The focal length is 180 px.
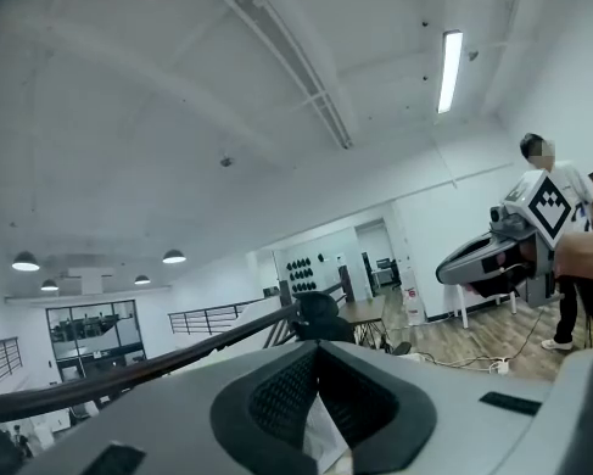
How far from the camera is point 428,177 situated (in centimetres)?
264.0

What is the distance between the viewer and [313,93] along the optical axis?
2208mm

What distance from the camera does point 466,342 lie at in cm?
143.1

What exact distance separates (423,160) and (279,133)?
8.325 ft

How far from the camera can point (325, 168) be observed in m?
3.504

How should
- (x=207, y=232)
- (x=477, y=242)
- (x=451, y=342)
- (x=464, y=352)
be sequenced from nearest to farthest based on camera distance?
(x=477, y=242)
(x=464, y=352)
(x=451, y=342)
(x=207, y=232)

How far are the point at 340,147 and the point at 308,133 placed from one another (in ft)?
2.343

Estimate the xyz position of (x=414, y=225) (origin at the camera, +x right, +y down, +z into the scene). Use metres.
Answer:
(2.018, -0.221, 2.795)

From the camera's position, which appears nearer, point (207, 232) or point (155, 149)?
point (155, 149)

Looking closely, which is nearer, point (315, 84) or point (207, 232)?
point (315, 84)

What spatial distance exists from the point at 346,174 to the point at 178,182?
10.937 ft

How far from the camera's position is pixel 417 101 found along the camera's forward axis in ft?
7.618

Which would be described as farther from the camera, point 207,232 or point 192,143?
point 207,232

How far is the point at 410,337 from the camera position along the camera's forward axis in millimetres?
2178

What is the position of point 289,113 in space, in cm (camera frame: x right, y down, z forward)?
(-13.9, -189.7, 256.0)

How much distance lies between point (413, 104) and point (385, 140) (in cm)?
82.8

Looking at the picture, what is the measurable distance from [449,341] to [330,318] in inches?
82.32

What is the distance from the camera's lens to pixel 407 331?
243.0cm

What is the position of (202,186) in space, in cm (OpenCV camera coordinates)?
(-205.1, -111.3, 379.8)

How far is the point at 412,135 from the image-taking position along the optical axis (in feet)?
9.175

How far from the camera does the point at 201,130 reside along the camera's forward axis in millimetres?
2452

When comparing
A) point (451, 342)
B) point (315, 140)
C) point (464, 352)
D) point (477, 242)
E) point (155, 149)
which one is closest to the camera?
point (477, 242)

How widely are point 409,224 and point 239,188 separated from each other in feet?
12.228
